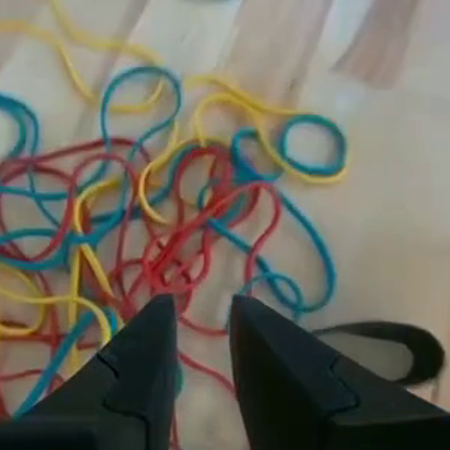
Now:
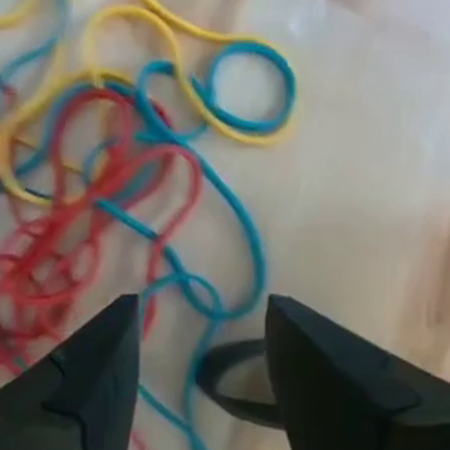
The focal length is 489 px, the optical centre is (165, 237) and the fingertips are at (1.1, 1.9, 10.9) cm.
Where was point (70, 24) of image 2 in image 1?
[183, 108]
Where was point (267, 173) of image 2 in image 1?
[331, 204]
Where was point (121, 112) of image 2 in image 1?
[220, 163]
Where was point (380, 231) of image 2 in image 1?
[426, 247]
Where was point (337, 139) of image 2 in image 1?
[384, 179]
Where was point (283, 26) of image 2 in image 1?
[334, 102]
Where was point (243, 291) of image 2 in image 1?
[318, 290]
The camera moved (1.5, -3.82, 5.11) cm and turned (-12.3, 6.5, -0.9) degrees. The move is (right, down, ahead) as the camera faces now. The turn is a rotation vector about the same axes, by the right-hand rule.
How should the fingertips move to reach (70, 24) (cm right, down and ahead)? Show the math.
Match in image 1: (183, 108)
Lens distortion: small
With the camera's turn undone = (183, 108) rotated by (12.3, -6.5, 0.9) degrees = (129, -14)
Parallax in x = 129 - 70 = 59 px
Pixels from centre = 129 - 165 = -36 px
Depth = (focal length * move right - pixels from centre * move ahead) / parallax = (489 * 1.5 - (-36) * 5.11) / 59 = (733.5 - (-183.96)) / 59 = 917.46 / 59 = 15.6 cm
Right of the camera = (x - centre x) * depth / focal length = (70 - 165) * 15.6 / 489 = -3.0 cm
Down from the camera = (y - centre y) * depth / focal length = (24 - 237) * 15.6 / 489 = -6.8 cm
Offset = (right, down, depth) - fingertips = (-3.0, -6.8, 15.6) - (1.1, 1.9, 10.9) = (-4.1, -8.7, 4.7) cm
Between the fingers? no
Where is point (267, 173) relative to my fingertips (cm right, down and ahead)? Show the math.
Match in image 1: (331, 204)
Lens distortion: small
With the camera's turn undone = (331, 204) rotated by (12.3, -6.5, 0.9) degrees = (277, 100)
Parallax in y = 100 - 173 = -73 px
Pixels from centre = 100 - 237 = -137 px
Depth = (focal length * move down - pixels from centre * move ahead) / parallax = (489 * (-3.82) - (-137) * 5.11) / (-73) = (-1867.98 - (-700.07)) / (-73) = -1167.91 / (-73) = 16.0 cm
Right of the camera = (x - centre x) * depth / focal length = (267 - 165) * 16.0 / 489 = 3.3 cm
Down from the camera = (y - centre y) * depth / focal length = (173 - 237) * 16.0 / 489 = -2.1 cm
Offset = (right, down, depth) - fingertips = (3.3, -2.1, 16.0) - (1.1, 1.9, 10.9) = (2.2, -4.0, 5.1) cm
Between the fingers? no
